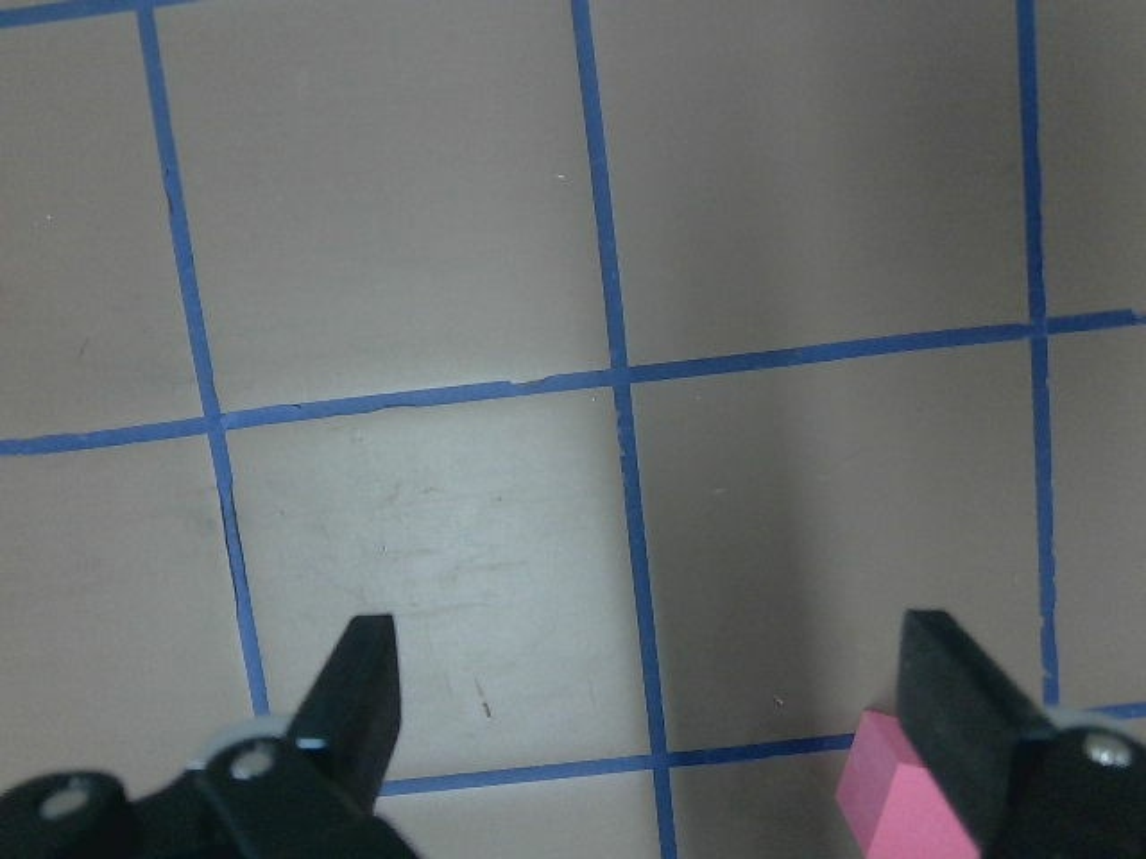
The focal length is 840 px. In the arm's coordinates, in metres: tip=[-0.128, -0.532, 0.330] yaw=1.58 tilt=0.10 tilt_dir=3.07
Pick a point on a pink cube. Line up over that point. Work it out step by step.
Pink cube: pixel (901, 818)
Spot straight below the gripper: (616, 430)
Error right in the picture ≈ 0.147 m
Error up in the picture ≈ -0.203 m
Picture right, in the arm's axes = (cos(yaw), sin(yaw)) = (cos(1.58), sin(1.58)) = (-0.009, 1.000)
Picture up, in the arm's axes = (-sin(yaw), cos(yaw)) = (-1.000, -0.009)
Move = error right * picture right + error up * picture up = 0.147 * (-0.009, 1.000) + (-0.203) * (-1.000, -0.009) = (0.202, 0.149) m
New position = tip + move = (-0.128, -0.532) + (0.202, 0.149) = (0.074, -0.383) m
Distance to move = sqrt(0.202^2 + 0.149^2) = 0.251 m
Already lined up (within 0.02 m)? 0.251 >= 0.02, so no
